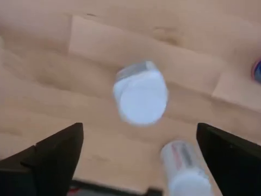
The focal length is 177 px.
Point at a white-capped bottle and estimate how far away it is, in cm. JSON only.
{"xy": [140, 98], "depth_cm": 14.6}
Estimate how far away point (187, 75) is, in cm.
21.9
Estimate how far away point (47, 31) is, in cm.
20.5
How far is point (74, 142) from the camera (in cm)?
9.2
